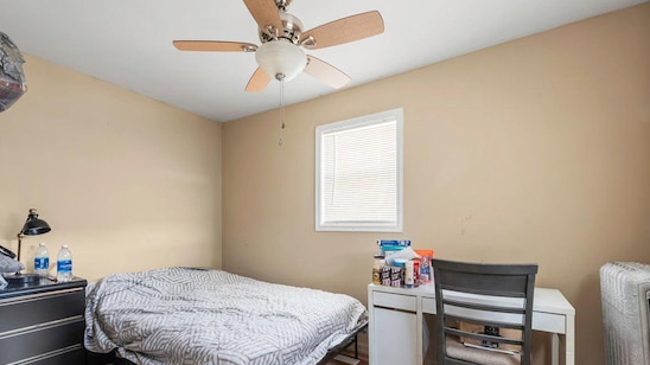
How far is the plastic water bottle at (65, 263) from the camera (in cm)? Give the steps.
Endpoints: (64, 245), (64, 281)
Real size: about 29.4 cm
Size in pixels = 281 - 245 = 36 px
Focal length: about 300 px
Distance from the camera = focal length * real size / size in pixels = 300 * 29.4 / 36 = 245.0 cm
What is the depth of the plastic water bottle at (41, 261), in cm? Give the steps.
Endpoints: (42, 242), (41, 276)
Real size: about 26.8 cm
Size in pixels = sqrt((42 - 41)^2 + (276 - 242)^2) = 34 px
Distance from the camera = focal length * real size / size in pixels = 300 * 26.8 / 34 = 236.5 cm
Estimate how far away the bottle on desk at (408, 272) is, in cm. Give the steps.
Endpoints: (409, 259), (409, 287)
Real size: about 19.2 cm
Size in pixels = 287 - 259 = 28 px
Distance from the camera = focal length * real size / size in pixels = 300 * 19.2 / 28 = 205.7 cm
